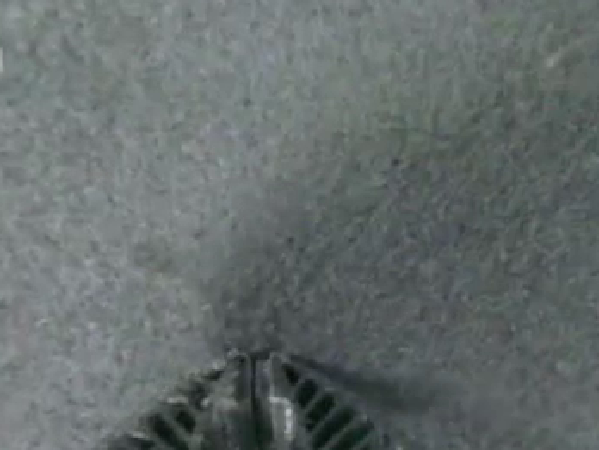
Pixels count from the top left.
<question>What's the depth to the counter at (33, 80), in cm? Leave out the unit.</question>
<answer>11.0</answer>
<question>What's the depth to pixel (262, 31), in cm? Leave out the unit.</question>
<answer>10.6</answer>
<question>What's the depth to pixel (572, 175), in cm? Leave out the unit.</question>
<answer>11.0</answer>
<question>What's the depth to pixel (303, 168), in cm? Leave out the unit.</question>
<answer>11.1</answer>
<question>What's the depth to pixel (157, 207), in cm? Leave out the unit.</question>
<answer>11.3</answer>
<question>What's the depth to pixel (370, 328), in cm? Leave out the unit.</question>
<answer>11.7</answer>
